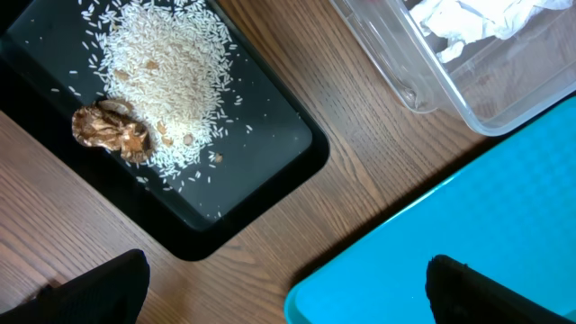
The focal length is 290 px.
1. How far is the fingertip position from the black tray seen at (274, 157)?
0.205 meters.
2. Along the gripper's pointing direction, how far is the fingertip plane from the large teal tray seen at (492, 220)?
0.201 meters.
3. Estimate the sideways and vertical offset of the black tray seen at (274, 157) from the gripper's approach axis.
0.015 meters left, 0.052 meters down.
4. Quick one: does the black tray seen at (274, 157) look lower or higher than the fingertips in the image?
Higher.
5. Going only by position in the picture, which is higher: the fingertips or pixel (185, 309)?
The fingertips.
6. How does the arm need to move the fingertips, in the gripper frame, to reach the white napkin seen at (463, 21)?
0.136 meters right, 0.072 meters up, 0.183 meters forward.
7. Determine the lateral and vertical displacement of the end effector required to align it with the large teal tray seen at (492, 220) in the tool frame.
0.234 meters right, 0.134 meters down.
